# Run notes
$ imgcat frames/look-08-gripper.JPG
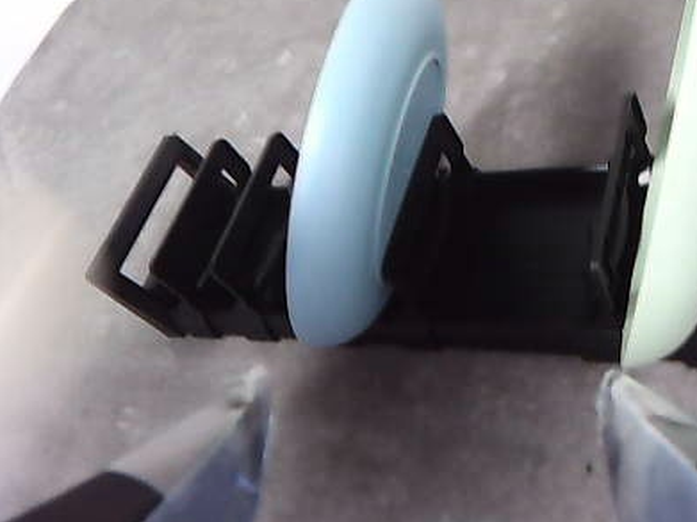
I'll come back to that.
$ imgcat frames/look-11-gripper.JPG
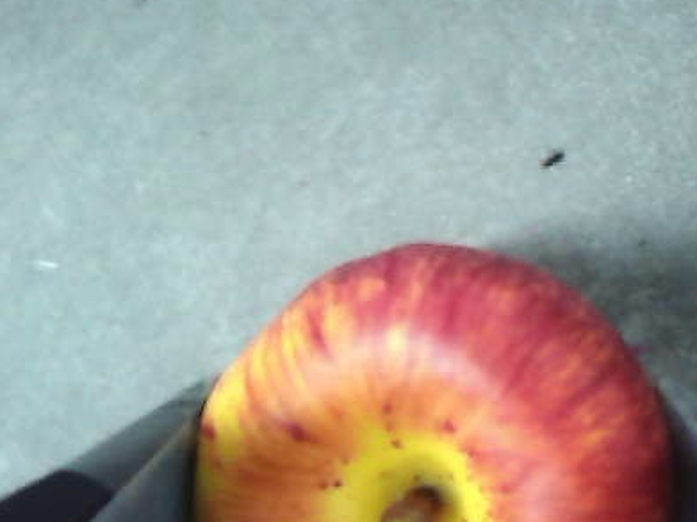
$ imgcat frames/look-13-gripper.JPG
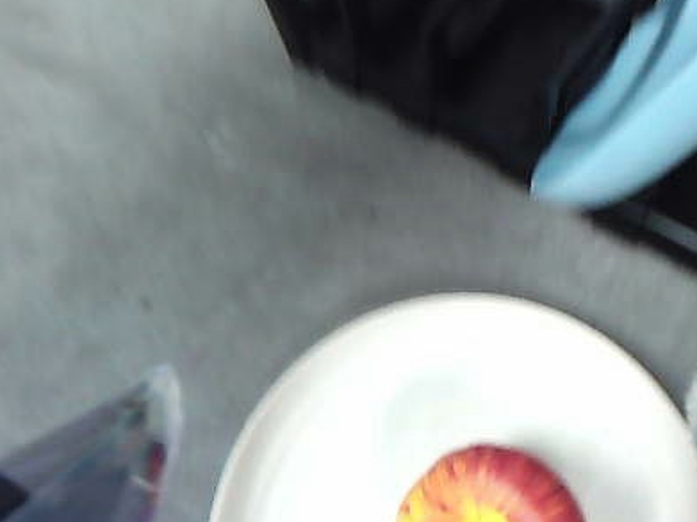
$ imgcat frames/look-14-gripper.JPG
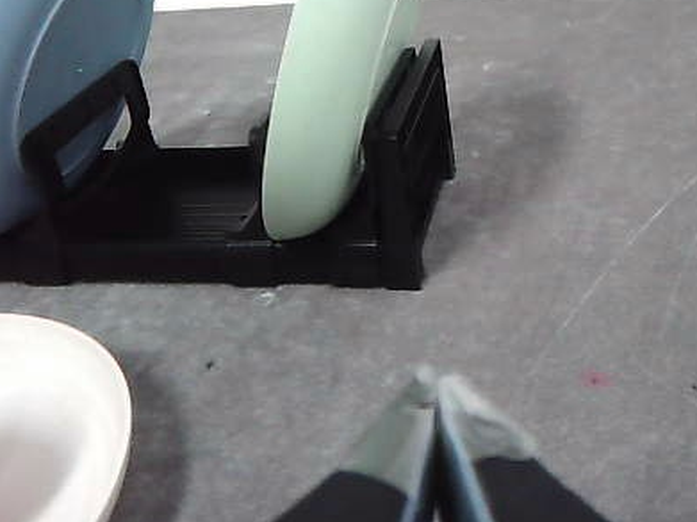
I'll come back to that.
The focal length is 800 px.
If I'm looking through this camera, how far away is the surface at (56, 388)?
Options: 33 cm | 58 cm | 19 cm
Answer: 33 cm
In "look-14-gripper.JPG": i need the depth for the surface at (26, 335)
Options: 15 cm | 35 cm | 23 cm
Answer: 35 cm
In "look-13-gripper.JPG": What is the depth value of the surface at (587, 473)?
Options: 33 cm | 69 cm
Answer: 33 cm
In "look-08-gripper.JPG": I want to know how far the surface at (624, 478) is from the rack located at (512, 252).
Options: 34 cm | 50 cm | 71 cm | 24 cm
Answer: 34 cm
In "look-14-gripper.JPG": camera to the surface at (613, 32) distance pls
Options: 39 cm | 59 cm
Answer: 59 cm
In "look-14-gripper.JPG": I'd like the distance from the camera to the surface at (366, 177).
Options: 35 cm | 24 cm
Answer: 35 cm
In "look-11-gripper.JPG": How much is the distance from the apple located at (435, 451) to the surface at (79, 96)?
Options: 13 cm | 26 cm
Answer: 13 cm
